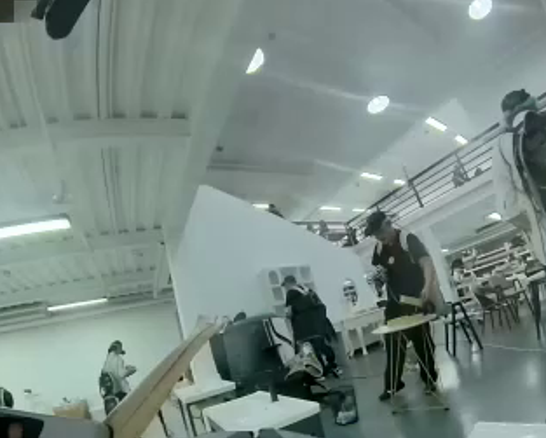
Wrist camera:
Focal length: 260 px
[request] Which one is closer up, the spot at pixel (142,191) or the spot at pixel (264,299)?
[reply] The spot at pixel (142,191)
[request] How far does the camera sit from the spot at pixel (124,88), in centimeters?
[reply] 173cm
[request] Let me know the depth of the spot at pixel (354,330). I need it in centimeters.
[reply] 463cm
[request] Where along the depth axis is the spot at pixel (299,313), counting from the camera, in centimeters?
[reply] 265cm
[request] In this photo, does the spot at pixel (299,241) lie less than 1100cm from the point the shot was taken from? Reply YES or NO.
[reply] YES
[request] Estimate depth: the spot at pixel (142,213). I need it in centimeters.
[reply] 316cm
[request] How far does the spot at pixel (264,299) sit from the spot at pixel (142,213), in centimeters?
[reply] 218cm
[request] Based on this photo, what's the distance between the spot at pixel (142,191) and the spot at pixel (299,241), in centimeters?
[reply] 321cm
